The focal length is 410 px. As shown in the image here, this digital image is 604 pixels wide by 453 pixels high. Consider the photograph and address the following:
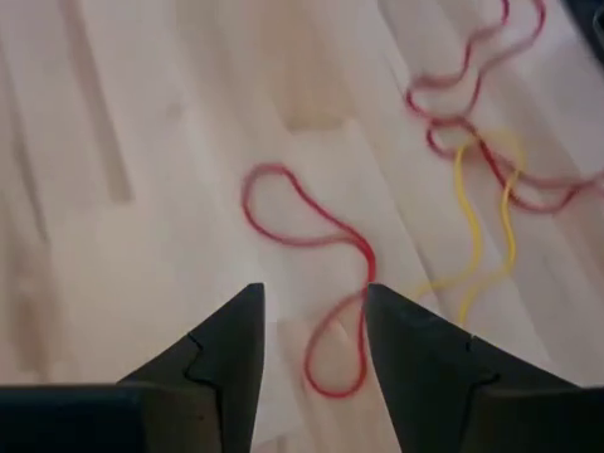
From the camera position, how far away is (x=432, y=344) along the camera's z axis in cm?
7.2

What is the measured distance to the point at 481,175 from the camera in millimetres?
244

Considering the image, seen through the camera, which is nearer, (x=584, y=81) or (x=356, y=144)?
(x=356, y=144)

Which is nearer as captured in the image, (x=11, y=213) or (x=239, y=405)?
(x=239, y=405)

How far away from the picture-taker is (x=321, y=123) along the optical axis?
0.767 feet

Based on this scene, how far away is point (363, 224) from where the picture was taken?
0.724ft

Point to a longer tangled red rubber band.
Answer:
(529, 183)

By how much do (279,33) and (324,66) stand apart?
0.111 ft

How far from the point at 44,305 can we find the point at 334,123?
0.17m

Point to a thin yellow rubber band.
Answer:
(477, 235)

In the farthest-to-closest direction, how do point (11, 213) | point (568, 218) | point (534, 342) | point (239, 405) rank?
point (568, 218) > point (534, 342) > point (11, 213) > point (239, 405)

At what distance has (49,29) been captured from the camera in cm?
21.8

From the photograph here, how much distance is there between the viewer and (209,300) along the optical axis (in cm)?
19.3

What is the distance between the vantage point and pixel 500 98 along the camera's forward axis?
26.4cm

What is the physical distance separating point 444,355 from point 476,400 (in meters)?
0.01

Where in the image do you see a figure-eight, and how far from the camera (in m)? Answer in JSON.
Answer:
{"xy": [368, 251], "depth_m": 0.217}

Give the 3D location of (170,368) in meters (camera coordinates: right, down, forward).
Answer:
(-0.020, 0.022, 0.061)

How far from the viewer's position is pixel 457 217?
23.3 cm

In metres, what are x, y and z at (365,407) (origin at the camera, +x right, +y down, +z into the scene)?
(0.030, 0.086, 0.193)

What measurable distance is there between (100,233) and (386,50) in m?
0.20
